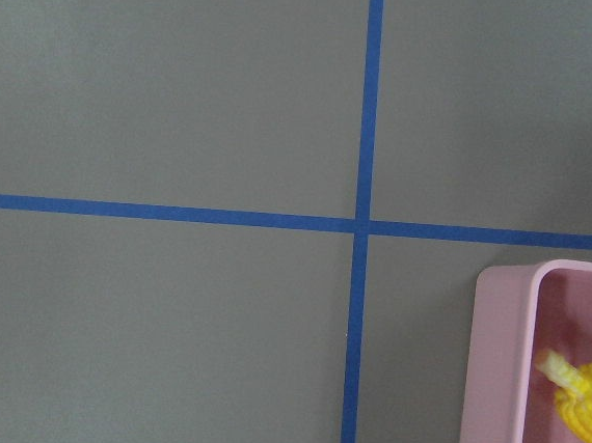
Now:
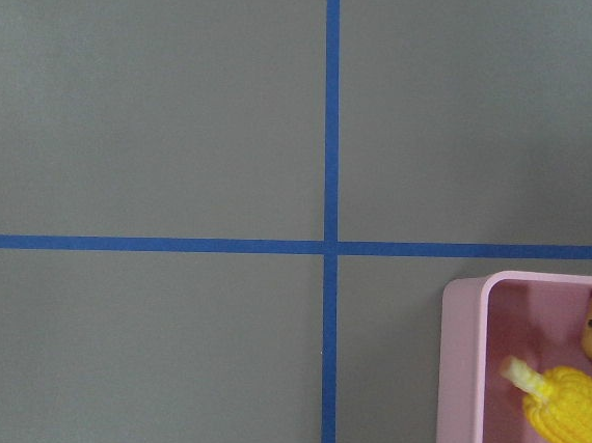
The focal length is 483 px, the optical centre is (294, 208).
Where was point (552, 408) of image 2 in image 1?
[588, 404]
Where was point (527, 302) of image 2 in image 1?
[563, 293]
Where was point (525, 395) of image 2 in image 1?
[557, 390]
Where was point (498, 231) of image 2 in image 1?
[538, 219]
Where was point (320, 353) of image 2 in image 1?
[345, 335]
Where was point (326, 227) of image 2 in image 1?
[358, 205]
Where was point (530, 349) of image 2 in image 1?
[563, 342]
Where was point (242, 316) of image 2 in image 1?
[266, 293]
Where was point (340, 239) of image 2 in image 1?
[372, 218]
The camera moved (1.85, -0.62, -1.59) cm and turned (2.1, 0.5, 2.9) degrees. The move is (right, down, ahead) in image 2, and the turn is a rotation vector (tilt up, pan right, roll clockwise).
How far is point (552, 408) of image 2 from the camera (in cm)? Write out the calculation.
Same point in image 1: (588, 404)
Lens distortion: small
Corrected for the turn = (588, 404) rotated by (-2.1, -0.5, -2.9) degrees = (597, 409)
Parallax in x = 597 - 552 = 45 px
Pixels from centre = 597 - 294 = 303 px
Depth = (focal length * move right - pixels from centre * move ahead) / parallax = (483 * 1.85 - 303 * (-1.59)) / 45 = (893.55 - (-481.77)) / 45 = 1375.32 / 45 = 30.6 cm
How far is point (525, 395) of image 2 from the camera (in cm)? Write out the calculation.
Same point in image 1: (557, 390)
Lens distortion: small
Corrected for the turn = (557, 390) rotated by (-2.1, -0.5, -2.9) degrees = (565, 396)
Parallax in x = 565 - 525 = 40 px
Pixels from centre = 565 - 294 = 271 px
Depth = (focal length * move right - pixels from centre * move ahead) / parallax = (483 * 1.85 - 271 * (-1.59)) / 40 = (893.55 - (-430.89)) / 40 = 1324.44 / 40 = 33.1 cm
